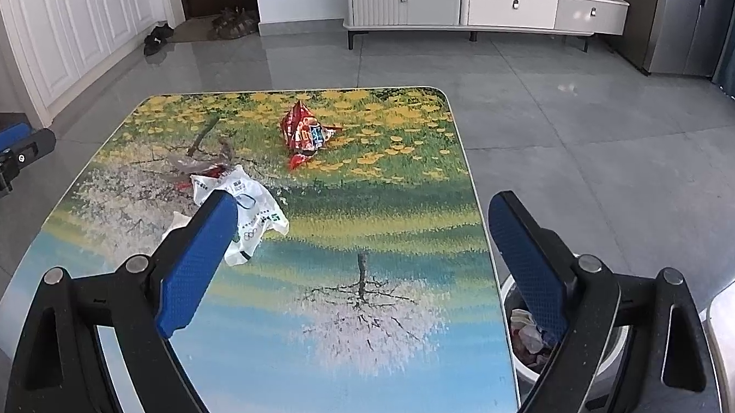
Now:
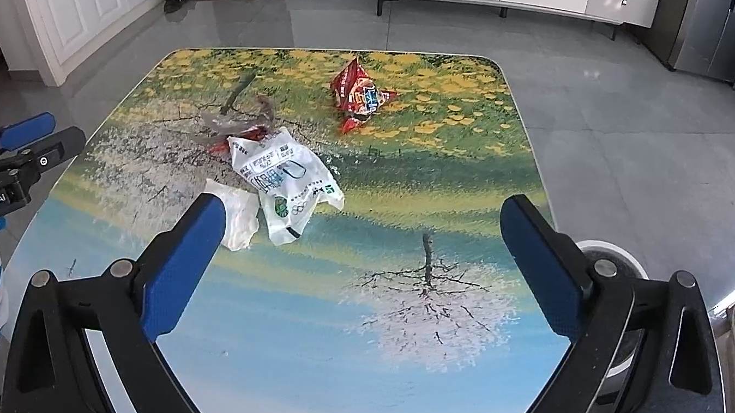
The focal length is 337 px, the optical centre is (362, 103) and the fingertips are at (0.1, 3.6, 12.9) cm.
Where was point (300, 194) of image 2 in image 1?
[250, 222]
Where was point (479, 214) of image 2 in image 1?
[411, 235]
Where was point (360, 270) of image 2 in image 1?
[301, 286]
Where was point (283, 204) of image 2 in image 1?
[236, 231]
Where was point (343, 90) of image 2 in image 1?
[290, 130]
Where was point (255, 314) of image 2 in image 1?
[213, 324]
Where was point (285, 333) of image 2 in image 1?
[238, 340]
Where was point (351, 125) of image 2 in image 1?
[299, 160]
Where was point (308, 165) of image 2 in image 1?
[258, 198]
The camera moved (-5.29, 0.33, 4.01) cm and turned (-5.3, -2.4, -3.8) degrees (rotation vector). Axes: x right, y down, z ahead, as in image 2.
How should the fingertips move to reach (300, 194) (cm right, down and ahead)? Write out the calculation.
Same point in image 1: (250, 222)
Lens distortion: too large to triangulate
Depth ≈ 28.7 cm
Right of the camera ≈ -5.5 cm
Down from the camera ≈ 8.1 cm
From the fingertips = (right, down, depth) − fingertips = (-5.5, 8.1, 28.7) − (0.1, 3.6, 12.9) = (-5.6, 4.5, 15.8) cm
Would the fingertips close on that exact spot? no
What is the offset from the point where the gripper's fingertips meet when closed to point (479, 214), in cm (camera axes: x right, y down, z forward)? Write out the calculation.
Same point in image 1: (411, 235)
Lens distortion: too large to triangulate
Depth ≈ 28.7 cm
Right of the camera ≈ 10.8 cm
Down from the camera ≈ 10.4 cm
From the fingertips = (right, down, depth) − fingertips = (10.8, 10.4, 28.7) − (0.1, 3.6, 12.9) = (10.7, 6.8, 15.8) cm
Would the fingertips close on that exact spot? no
